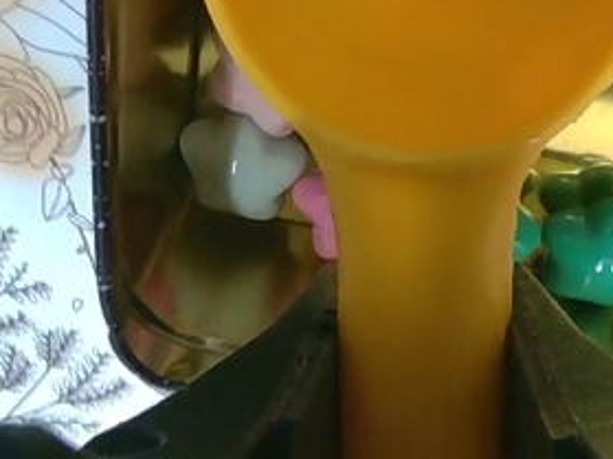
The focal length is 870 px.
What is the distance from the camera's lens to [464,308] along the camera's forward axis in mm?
103

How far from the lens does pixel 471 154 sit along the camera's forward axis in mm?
96

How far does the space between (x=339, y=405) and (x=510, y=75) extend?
46mm

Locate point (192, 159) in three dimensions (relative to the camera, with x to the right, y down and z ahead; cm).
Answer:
(-2.0, -1.3, 15.9)

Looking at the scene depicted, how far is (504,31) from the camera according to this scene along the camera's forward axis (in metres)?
0.105

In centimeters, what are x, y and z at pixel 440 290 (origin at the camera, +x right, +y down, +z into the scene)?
(1.6, 0.7, 10.2)

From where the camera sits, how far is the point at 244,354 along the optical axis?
0.105 m

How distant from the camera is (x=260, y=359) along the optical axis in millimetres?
102

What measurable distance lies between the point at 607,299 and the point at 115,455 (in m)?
0.107

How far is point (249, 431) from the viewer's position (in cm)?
8.1

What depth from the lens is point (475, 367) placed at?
10.4 cm

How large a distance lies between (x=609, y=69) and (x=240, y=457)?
59mm

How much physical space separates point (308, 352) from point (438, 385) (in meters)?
0.016

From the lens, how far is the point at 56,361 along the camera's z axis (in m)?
0.230

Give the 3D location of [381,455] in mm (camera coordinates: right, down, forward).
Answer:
(9, 28, 109)

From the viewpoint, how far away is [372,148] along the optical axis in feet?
0.324
